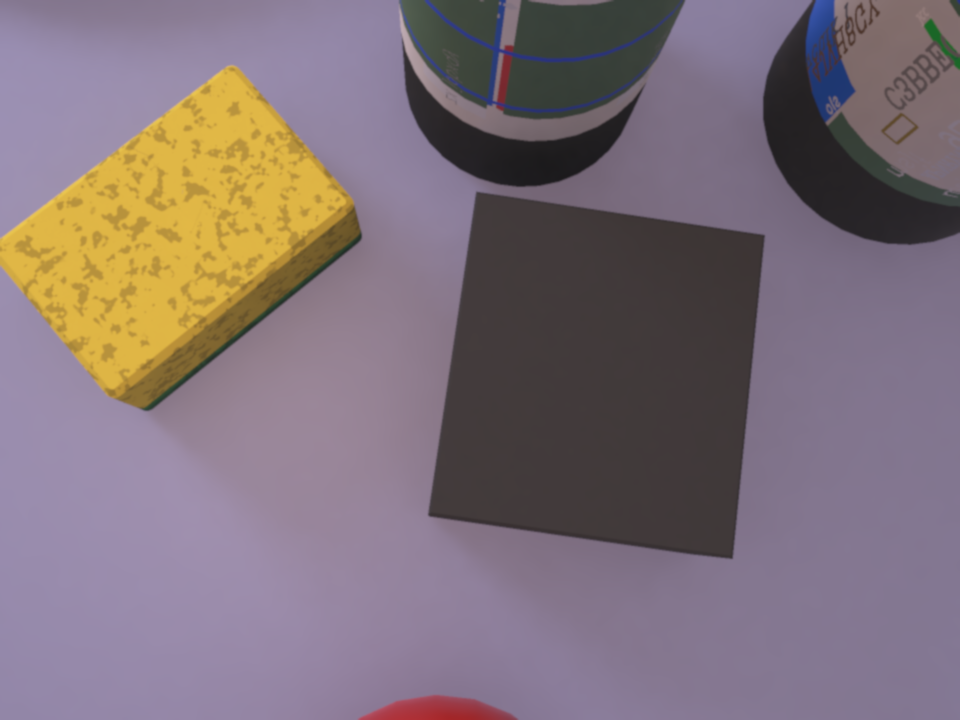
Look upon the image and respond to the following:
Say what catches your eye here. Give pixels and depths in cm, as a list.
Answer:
- sponge [181,241]: 28.4 cm

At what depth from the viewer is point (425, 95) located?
0.296m

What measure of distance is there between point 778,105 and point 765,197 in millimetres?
29

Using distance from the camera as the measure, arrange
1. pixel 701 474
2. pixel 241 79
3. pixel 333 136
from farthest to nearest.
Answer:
pixel 333 136, pixel 241 79, pixel 701 474

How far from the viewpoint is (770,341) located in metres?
0.323

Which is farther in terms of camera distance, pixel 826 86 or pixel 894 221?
pixel 894 221

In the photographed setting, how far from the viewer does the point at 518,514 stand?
267mm

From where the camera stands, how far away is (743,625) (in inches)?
12.14

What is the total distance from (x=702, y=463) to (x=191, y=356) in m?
0.147

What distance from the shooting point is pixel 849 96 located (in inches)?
10.84

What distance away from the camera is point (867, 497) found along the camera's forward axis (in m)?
0.316

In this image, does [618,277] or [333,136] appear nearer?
[618,277]

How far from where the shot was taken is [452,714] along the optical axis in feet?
0.835

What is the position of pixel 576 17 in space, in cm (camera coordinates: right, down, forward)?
(2.1, -7.3, 21.9)

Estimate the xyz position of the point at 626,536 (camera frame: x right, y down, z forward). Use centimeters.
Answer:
(3.8, 4.6, 26.8)

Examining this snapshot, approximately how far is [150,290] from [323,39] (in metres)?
0.107

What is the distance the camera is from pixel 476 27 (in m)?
0.232

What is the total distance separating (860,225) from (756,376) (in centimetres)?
5.8
